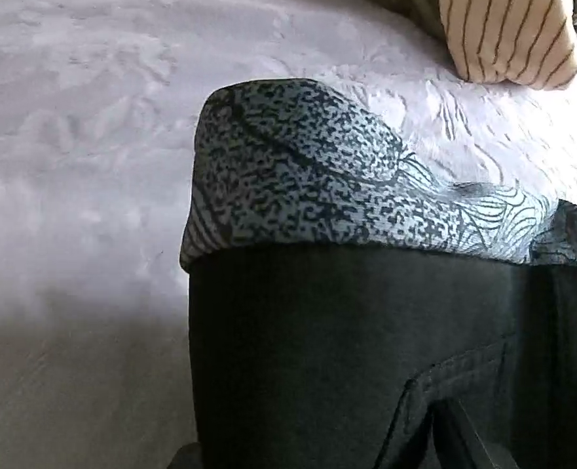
Say which is nearer to the lens: the striped pillow at <503, 18> or point <159, 273>.
point <159, 273>
delta depth point <33, 89> vs point <66, 329>, in millimetres? A rough figure will do.
31
I need to know: is the lilac bedspread at <11, 182> over 100 millimetres from the camera?
Yes.
Let me check the distance from the lilac bedspread at <11, 182> to point <66, 329>. Report lengths in millimetres. A rough figure will do.
98
Depth reading at point <35, 273>, in millimetres? A rough figure will do.
189
Point <420, 119> or point <257, 175>, farther from camera?
point <420, 119>
What's the depth of point <276, 296> in this frame, in millimetres? A rough figure will do.
86
